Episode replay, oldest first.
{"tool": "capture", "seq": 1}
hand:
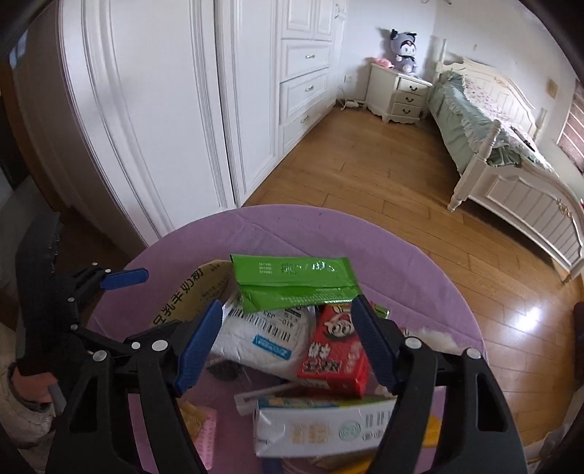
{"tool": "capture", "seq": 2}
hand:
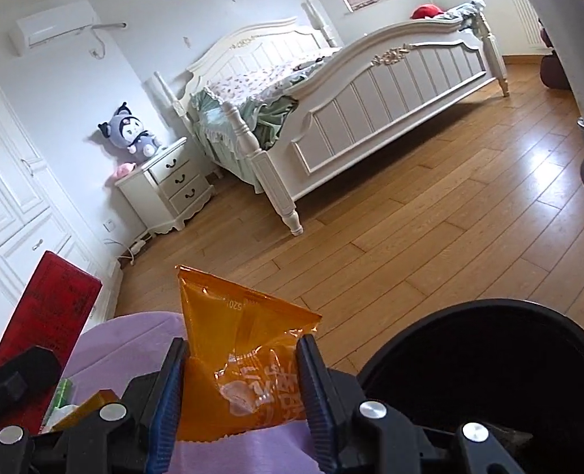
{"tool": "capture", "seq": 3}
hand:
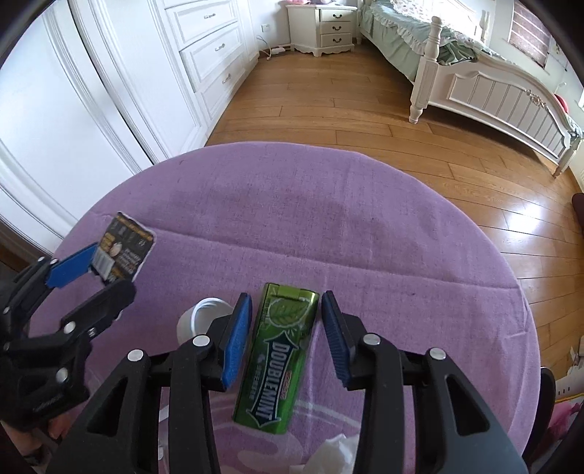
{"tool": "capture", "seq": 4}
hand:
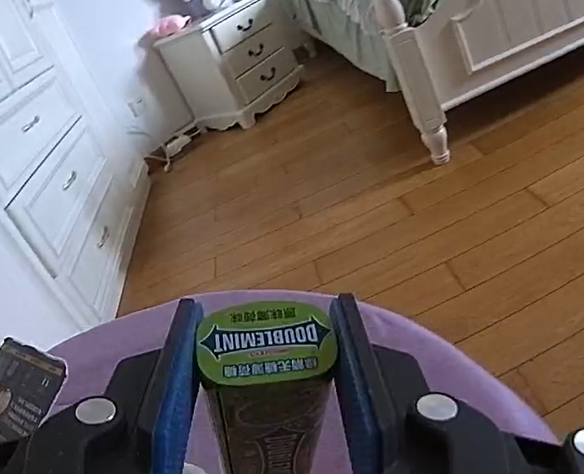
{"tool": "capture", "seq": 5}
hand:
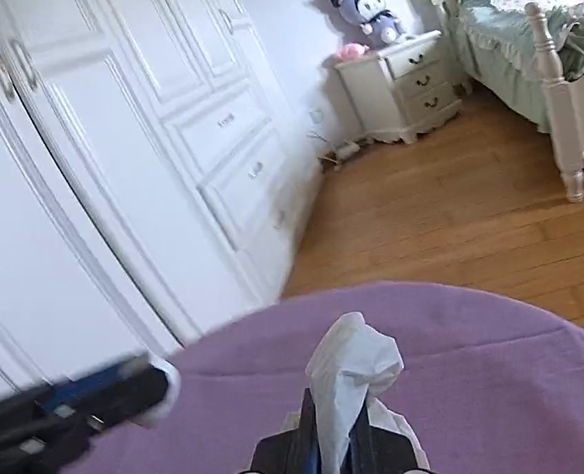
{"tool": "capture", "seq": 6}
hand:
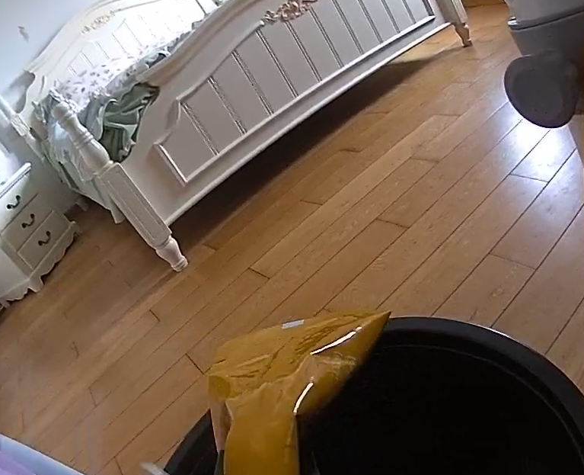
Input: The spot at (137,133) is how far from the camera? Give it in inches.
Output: roughly 57.7in
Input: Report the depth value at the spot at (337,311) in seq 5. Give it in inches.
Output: roughly 15.1in
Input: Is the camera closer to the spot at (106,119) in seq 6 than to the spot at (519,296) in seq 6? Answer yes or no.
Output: no
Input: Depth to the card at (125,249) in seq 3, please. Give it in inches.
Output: roughly 4.4in
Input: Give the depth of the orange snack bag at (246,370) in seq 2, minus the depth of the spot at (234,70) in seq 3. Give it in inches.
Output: -43.5in
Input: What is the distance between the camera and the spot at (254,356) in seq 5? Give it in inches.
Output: roughly 15.3in
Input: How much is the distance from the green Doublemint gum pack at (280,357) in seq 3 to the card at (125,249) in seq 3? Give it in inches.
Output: roughly 4.3in
